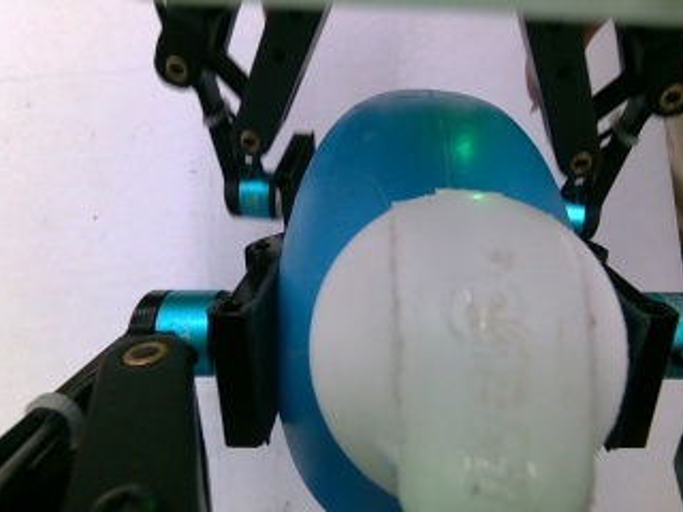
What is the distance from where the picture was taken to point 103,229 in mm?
320

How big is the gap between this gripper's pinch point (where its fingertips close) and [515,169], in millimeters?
39

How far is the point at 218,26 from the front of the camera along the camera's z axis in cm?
12.5

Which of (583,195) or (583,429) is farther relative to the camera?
(583,195)

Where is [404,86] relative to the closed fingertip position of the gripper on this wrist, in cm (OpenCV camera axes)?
(2.4, -12.2, 19.9)

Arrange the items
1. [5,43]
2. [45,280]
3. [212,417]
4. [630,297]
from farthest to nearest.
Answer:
[5,43] > [45,280] > [212,417] > [630,297]

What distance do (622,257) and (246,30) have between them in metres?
0.295

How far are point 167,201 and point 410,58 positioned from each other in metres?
0.190

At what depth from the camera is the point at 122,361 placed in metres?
0.072

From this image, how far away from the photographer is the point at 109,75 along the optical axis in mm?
333

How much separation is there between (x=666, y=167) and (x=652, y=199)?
0.025 meters

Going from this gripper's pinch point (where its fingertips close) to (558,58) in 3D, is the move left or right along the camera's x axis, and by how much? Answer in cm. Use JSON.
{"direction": "right", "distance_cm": 3.5}

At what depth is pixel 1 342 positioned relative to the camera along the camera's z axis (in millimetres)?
318

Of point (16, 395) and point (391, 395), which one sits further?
point (16, 395)

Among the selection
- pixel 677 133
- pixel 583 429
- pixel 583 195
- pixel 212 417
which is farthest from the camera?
pixel 677 133

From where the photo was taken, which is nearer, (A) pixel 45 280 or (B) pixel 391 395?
(B) pixel 391 395

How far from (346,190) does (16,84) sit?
35.7cm

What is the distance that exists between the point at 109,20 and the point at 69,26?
0.029 m

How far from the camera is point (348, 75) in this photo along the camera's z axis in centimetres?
31.6

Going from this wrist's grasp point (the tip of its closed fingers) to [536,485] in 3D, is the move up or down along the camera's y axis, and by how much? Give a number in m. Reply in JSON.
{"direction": "down", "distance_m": 0.018}

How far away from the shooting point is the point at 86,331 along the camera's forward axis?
313 millimetres

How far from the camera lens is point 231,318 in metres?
0.080

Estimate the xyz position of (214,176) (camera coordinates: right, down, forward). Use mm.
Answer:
(-84, -53, 317)

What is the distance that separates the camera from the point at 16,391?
1.028 ft

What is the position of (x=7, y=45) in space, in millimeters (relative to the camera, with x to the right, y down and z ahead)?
(-232, -147, 343)

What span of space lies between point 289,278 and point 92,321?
275 millimetres

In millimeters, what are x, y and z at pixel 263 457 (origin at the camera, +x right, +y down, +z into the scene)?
(-48, 125, 292)
